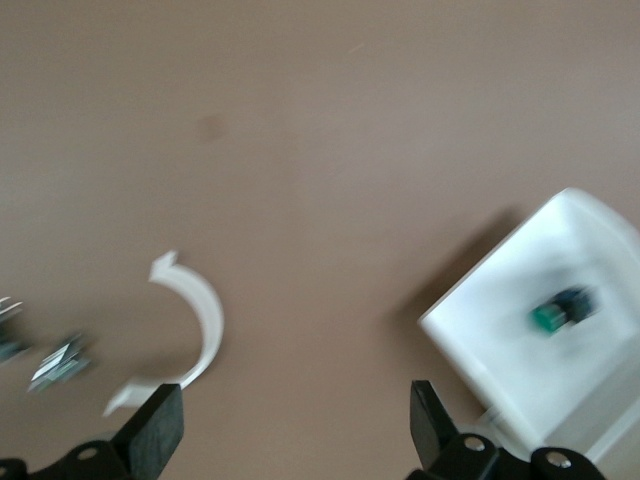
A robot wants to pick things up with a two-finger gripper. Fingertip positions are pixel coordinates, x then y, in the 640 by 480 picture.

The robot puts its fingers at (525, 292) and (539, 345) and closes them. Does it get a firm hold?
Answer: No

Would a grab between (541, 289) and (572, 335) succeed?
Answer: Yes

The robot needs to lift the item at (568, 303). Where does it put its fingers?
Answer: [[557, 290], [572, 325]]

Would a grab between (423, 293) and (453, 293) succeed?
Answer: No

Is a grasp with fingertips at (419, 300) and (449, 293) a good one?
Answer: No

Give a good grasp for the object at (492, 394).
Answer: [[438, 358], [470, 342]]

